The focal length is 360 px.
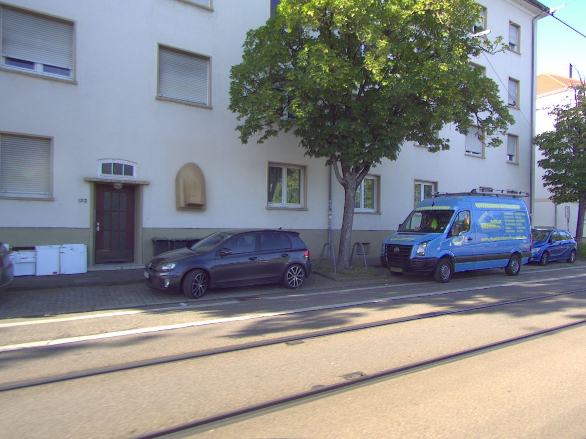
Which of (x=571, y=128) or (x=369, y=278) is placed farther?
(x=571, y=128)

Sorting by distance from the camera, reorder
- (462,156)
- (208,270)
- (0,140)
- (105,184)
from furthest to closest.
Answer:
(462,156) → (105,184) → (0,140) → (208,270)

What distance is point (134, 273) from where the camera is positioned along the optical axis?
9800 millimetres

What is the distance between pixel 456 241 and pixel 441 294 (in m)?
3.38

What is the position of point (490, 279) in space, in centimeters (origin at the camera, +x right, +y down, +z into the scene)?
(583, 170, 1080)

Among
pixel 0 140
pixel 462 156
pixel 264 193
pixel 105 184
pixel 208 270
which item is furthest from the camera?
pixel 462 156

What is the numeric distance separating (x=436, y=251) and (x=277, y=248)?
4813mm

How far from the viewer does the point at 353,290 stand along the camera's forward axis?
28.9 ft

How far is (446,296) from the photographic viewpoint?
26.2 feet

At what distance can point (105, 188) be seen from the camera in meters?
10.8

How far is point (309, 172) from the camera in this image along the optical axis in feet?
46.3

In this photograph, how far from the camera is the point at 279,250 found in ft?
29.4

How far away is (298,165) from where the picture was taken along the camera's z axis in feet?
45.6

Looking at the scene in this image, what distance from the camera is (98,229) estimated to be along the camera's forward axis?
1068cm

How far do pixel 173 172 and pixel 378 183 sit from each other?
346 inches

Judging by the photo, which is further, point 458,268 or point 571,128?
point 571,128

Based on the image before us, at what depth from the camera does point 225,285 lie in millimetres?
8170

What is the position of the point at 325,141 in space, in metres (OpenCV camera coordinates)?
(1.00, -2.32, 11.21)

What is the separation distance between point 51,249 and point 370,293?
835cm

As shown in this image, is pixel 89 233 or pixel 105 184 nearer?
pixel 89 233

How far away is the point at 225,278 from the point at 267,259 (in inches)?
44.8

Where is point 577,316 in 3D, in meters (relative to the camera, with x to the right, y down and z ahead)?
(4.79, 1.57, 6.21)

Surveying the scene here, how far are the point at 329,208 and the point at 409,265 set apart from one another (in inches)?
190
